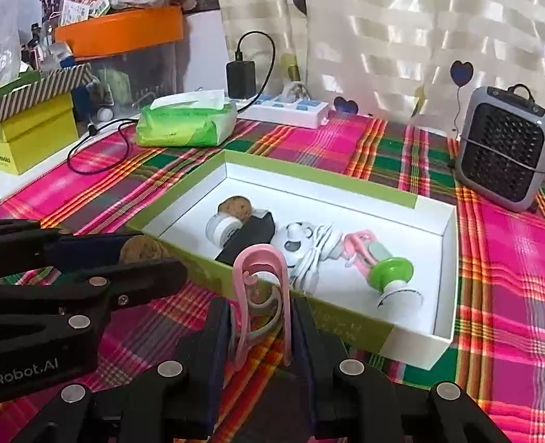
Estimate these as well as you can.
Point (x=115, y=102) sits 21.7 in from the camera.
The depth of point (x=238, y=208) minus the depth of point (x=410, y=406) comes out to 8.1 in.
Measured in 3D, the distance from point (x=337, y=311) to point (x=238, y=208) is 5.2 in.
From where the picture was taken, point (x=494, y=159) is about 12.1 in away.
The distance between the lens and point (x=31, y=152) is 15.9 in.
From the camera's viewpoint, the farther of point (x=145, y=398) and point (x=337, y=311) is point (x=337, y=311).
The distance from point (x=410, y=406) to point (x=115, y=102) is 26.0 in.
